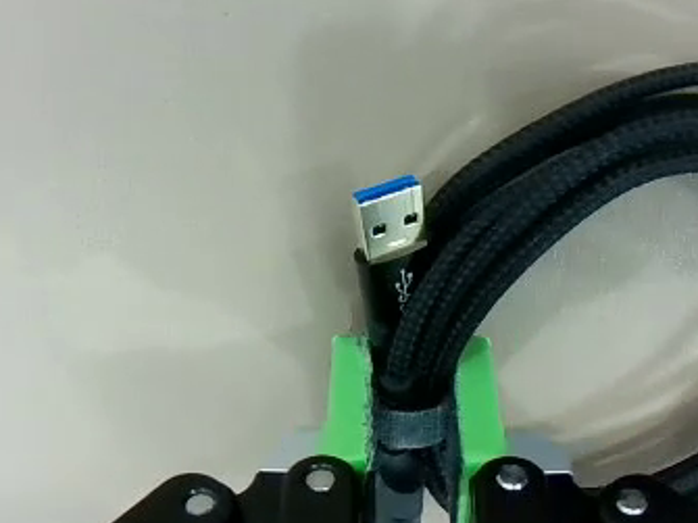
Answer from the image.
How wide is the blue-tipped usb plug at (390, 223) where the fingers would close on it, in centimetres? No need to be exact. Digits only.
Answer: 1
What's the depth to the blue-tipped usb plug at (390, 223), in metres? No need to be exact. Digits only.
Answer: 0.13
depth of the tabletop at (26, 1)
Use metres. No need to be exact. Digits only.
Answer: 0.13
